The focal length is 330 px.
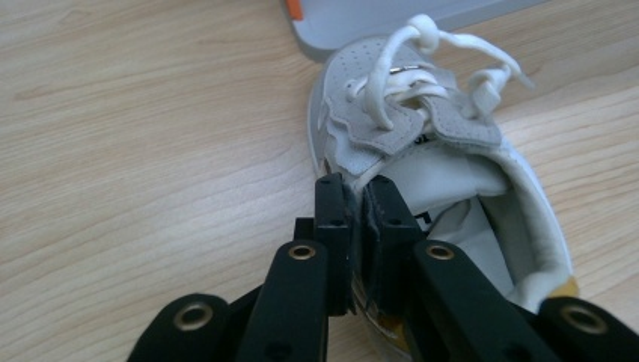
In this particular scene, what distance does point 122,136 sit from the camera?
19.0 centimetres

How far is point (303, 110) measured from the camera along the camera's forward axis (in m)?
0.192

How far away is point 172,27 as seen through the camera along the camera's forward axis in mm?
221

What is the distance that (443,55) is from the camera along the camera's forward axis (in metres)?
0.202

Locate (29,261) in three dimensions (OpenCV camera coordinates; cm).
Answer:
(-14.8, 4.1, 16.5)

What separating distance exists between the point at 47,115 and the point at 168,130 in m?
0.079

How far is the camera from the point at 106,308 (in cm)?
15.5

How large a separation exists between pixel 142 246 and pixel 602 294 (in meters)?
0.220

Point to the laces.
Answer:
[425, 32]

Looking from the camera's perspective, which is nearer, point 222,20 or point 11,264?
point 11,264

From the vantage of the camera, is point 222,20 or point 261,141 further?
point 222,20

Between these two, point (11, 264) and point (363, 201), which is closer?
point (363, 201)

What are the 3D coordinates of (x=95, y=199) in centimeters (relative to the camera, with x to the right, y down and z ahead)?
(-12.2, 1.0, 17.6)

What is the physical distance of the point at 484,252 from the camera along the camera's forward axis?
12.6cm

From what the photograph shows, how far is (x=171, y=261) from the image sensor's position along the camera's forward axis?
6.38 inches

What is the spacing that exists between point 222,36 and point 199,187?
0.107m

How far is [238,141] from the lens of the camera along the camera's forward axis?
0.186m

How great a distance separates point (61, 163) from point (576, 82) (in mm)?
302
